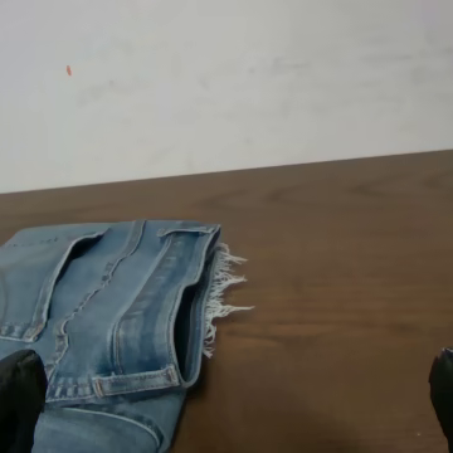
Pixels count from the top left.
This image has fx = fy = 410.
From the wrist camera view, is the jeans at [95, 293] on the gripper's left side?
yes
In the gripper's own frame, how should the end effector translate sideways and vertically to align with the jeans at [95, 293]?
103 mm to the left, 101 mm down
